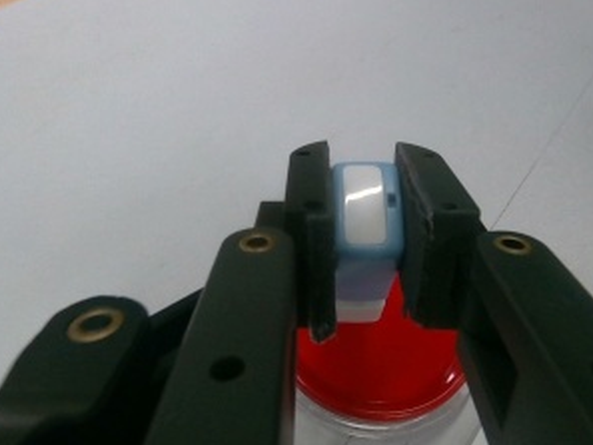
Query: Depth estimate for point (62,56), please.
Result: Approx. 24.1 cm.
Query: Depth estimate for point (430,6), please.
Result: Approx. 27.7 cm.
Query: Depth estimate for point (204,86), please.
Result: Approx. 23.0 cm.
Query: Depth estimate for point (574,248), please.
Result: Approx. 17.9 cm.
Query: Depth estimate for point (436,220), please.
Result: Approx. 8.0 cm.
Query: Depth estimate for point (42,94), please.
Result: Approx. 22.5 cm.
Query: How far is point (280,232) from where the picture was taken?
Result: Approx. 8.3 cm.
